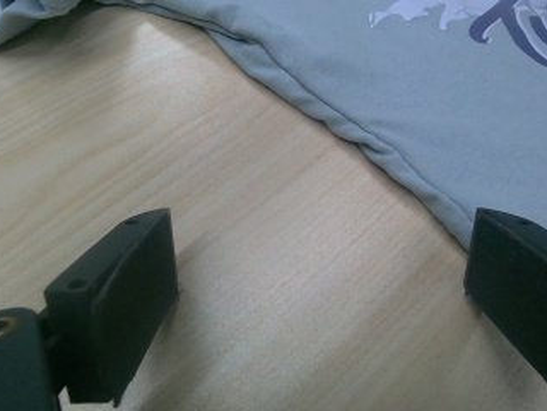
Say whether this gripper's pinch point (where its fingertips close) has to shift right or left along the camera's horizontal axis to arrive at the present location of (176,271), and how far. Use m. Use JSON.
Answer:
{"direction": "left", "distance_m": 0.040}

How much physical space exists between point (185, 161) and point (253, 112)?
3.0 centimetres

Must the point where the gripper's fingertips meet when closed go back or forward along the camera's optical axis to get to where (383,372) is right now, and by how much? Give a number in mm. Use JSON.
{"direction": "back", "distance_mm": 22}

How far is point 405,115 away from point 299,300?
0.072 meters

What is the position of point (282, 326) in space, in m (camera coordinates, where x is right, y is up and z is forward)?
(0.003, -0.032, 0.097)

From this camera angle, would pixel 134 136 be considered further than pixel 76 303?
Yes

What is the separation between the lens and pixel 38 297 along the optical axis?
10.2cm

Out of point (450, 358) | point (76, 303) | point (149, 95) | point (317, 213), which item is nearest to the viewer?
point (76, 303)

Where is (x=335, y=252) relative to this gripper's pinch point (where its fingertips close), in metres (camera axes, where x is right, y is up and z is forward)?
(0.005, -0.006, -0.007)

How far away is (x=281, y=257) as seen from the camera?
10.6 centimetres

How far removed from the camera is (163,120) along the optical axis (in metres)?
0.132

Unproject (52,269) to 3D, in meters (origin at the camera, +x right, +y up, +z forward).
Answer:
(-0.063, -0.018, 0.106)

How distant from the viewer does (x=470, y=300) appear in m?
0.098

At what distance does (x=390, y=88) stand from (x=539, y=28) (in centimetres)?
7.7

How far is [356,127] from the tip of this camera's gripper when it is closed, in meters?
0.037

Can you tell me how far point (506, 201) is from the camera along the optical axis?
4.35 inches

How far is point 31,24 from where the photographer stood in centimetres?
14.8

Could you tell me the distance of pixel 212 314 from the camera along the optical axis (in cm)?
9.9

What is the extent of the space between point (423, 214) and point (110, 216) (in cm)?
9.5

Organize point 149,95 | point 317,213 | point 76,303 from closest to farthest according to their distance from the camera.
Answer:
point 76,303
point 317,213
point 149,95

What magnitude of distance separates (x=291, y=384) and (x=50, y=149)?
108 millimetres

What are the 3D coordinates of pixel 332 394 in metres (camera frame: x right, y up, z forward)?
(0.014, -0.046, 0.089)

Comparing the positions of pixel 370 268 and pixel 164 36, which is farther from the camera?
pixel 164 36

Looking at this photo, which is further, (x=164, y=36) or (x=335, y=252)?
(x=164, y=36)

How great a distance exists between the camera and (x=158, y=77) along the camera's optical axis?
142 millimetres

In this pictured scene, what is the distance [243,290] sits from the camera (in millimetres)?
102
